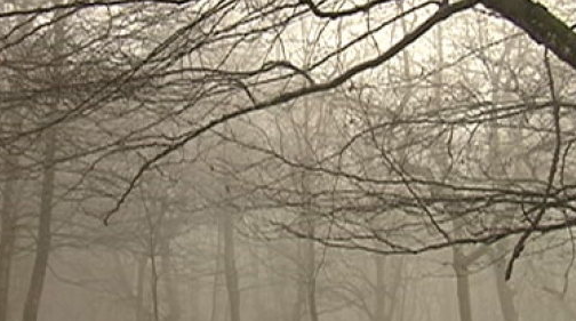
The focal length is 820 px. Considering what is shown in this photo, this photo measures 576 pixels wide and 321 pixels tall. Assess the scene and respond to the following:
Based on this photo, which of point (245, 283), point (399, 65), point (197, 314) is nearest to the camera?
point (399, 65)

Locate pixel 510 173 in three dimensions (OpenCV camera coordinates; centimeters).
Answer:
(487, 28, 1834)

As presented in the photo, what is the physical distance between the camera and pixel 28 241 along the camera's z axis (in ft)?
114

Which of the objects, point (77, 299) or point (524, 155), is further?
point (77, 299)

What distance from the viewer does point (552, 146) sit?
8784mm

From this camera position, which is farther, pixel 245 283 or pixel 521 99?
pixel 245 283

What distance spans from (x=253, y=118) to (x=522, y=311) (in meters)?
20.3

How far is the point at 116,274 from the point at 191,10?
2871 centimetres

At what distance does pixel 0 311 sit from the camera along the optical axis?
18.5 meters

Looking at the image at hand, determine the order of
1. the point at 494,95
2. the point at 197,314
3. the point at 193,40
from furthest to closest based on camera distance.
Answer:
1. the point at 197,314
2. the point at 494,95
3. the point at 193,40

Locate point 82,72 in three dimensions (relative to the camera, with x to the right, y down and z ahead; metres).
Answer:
(-1.51, -0.65, 5.98)

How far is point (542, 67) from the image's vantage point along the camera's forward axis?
42.9 ft

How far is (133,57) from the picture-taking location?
237 inches

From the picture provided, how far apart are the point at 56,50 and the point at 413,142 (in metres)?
3.02

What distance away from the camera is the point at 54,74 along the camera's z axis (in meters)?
5.75

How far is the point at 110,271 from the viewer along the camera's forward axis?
35.6 m

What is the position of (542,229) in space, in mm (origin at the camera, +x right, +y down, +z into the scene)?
(1502, 407, 4949)

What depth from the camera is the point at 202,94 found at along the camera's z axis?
5.72m

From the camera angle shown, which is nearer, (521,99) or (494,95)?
(521,99)

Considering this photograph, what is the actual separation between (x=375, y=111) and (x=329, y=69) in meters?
4.02

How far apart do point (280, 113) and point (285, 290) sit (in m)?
21.8

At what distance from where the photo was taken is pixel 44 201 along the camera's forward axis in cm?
1791

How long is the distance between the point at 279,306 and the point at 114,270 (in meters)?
8.74
